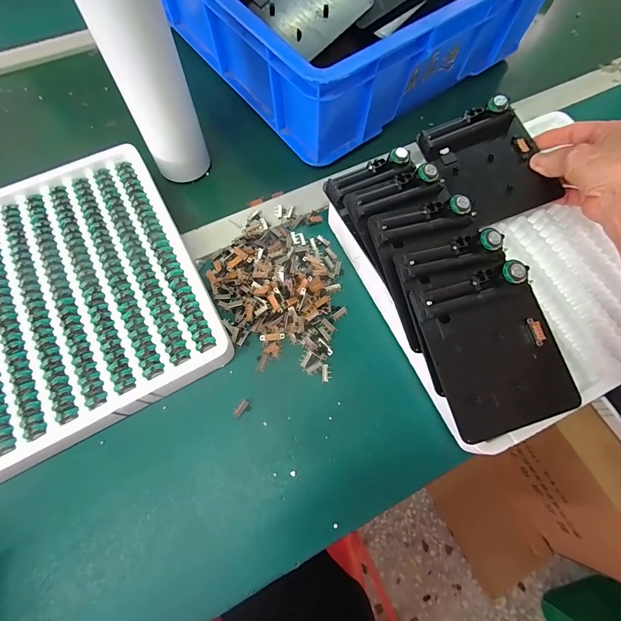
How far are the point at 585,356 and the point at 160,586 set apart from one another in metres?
0.416

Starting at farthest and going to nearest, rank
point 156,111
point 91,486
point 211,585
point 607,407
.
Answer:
point 607,407 → point 156,111 → point 91,486 → point 211,585

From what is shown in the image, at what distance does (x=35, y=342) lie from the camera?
0.292 meters

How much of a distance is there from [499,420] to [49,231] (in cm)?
46.6

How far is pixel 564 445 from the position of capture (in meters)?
0.647

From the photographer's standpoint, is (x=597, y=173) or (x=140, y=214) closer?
(x=597, y=173)

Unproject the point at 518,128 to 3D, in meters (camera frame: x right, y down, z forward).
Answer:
(0.231, -0.202, 0.357)

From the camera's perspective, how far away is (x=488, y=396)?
259 mm

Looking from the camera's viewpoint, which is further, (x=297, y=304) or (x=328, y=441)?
(x=297, y=304)

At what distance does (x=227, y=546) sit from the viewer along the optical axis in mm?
257

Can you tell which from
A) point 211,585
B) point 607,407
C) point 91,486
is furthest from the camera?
point 607,407

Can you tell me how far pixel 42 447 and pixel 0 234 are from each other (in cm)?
23.3

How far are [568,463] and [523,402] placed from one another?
22.42 inches

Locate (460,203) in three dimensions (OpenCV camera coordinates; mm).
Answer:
(140, -100, 300)

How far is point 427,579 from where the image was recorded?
0.867 metres

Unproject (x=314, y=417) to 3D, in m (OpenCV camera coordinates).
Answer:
(0.003, 0.099, 0.295)

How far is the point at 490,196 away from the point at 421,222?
11.0cm

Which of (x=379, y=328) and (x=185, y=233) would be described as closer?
(x=379, y=328)

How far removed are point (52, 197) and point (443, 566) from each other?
1.173 m

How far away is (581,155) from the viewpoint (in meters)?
0.287

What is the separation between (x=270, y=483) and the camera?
275 mm

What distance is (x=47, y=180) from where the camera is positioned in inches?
14.12

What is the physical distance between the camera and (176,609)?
0.242 m
